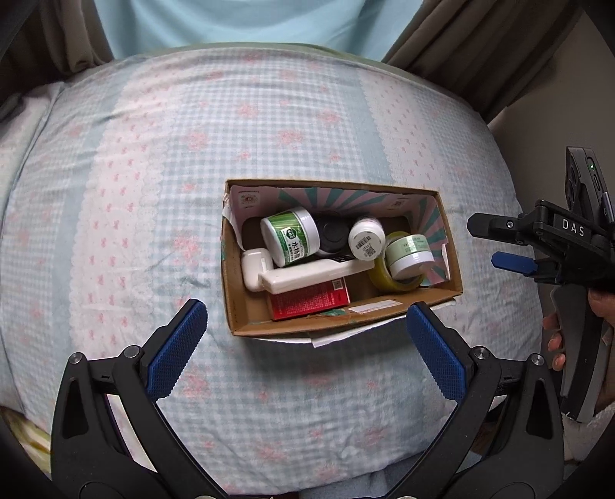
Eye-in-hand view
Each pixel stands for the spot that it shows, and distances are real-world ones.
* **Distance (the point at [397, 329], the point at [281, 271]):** 22.0 centimeters
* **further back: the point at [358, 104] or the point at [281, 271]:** the point at [358, 104]
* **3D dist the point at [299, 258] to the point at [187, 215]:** 18.4 centimeters
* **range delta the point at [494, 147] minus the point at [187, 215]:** 28.5 centimeters
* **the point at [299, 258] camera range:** 30.1 centimeters
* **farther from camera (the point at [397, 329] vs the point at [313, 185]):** the point at [397, 329]
